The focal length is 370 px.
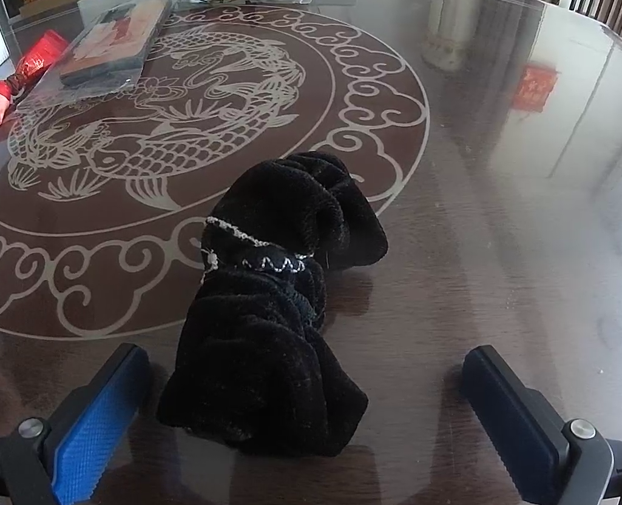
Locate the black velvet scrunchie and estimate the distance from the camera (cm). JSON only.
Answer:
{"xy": [278, 303], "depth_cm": 9.3}

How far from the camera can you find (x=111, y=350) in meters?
0.118

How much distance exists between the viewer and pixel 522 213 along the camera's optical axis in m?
0.157

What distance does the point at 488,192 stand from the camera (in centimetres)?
16.3

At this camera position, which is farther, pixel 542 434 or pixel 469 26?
pixel 469 26

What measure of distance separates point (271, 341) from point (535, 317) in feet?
0.352

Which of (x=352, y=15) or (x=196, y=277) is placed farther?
(x=352, y=15)

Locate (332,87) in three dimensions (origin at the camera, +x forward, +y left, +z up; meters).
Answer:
(0.210, -0.013, 0.099)

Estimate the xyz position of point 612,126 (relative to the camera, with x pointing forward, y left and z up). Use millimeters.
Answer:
(214, -243, 98)

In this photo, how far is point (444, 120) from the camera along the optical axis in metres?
0.195

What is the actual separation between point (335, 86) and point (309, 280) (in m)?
0.152

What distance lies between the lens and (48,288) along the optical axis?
0.130 m

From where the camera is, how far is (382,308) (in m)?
0.130

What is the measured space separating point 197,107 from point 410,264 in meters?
0.148

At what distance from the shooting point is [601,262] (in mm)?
141

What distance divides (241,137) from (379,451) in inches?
6.08

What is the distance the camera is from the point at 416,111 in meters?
0.199

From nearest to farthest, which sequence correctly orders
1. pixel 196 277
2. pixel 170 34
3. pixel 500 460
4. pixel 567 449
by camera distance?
1. pixel 567 449
2. pixel 500 460
3. pixel 196 277
4. pixel 170 34
